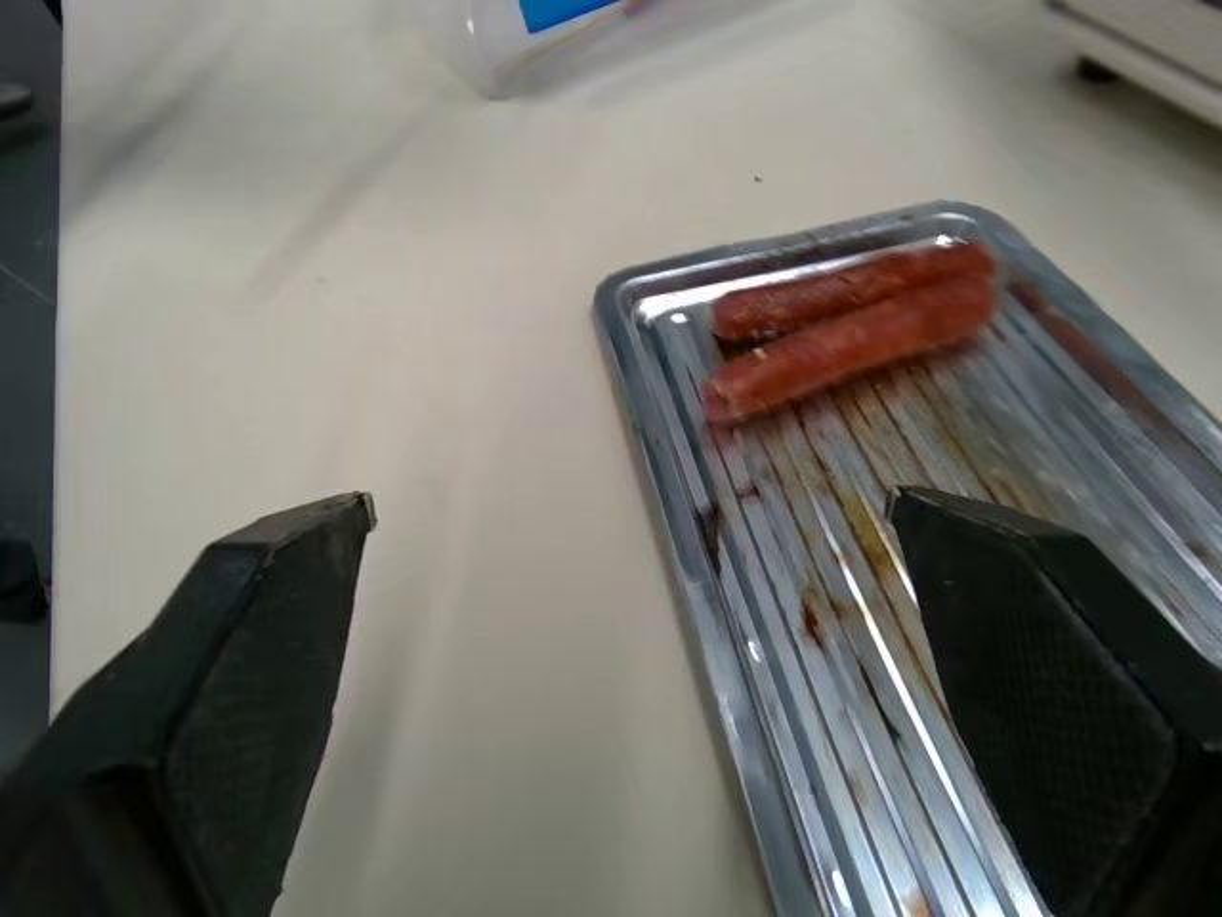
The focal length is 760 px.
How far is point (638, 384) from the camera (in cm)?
22.1
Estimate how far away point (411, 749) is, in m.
0.167
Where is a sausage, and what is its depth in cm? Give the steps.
Position in the image: (936, 316)
Endpoints: (837, 317), (858, 374)
Apparent size = sqrt((858 - 837)^2 + (374 - 317)^2) = 61 px
Real size: about 1.7 cm
Distance from the camera = focal length * real size / apparent size = 760 * 1.7 / 61 = 21.2 cm
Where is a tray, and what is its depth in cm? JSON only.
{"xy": [1051, 419], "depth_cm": 20.6}
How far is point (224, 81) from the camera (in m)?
0.381
